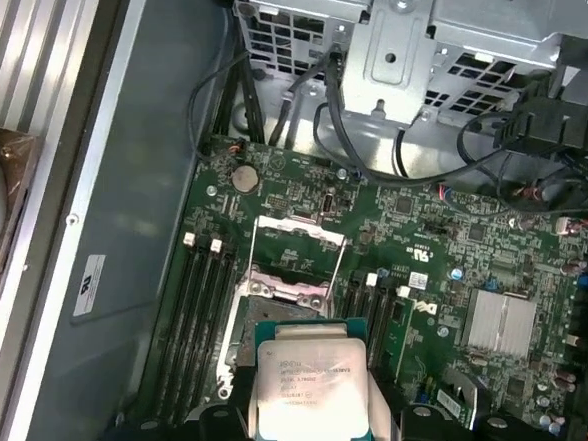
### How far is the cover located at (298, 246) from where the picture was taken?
30.2 centimetres

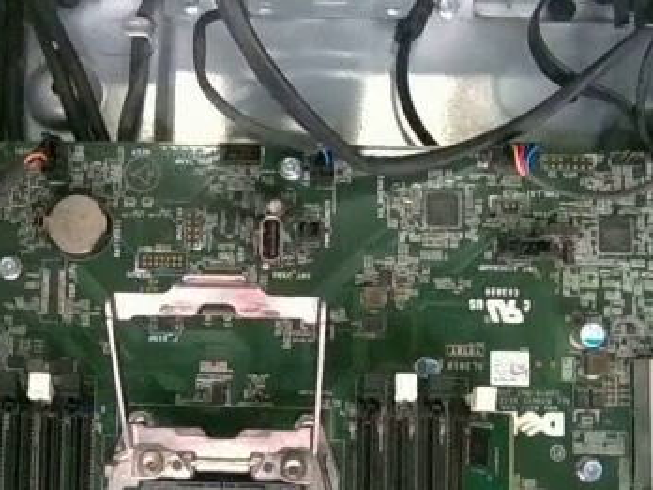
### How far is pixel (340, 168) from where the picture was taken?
25.9 centimetres

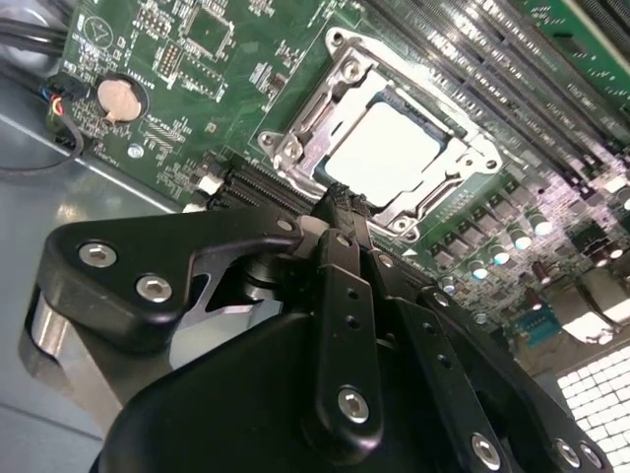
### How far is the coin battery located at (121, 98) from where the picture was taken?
17.7 centimetres

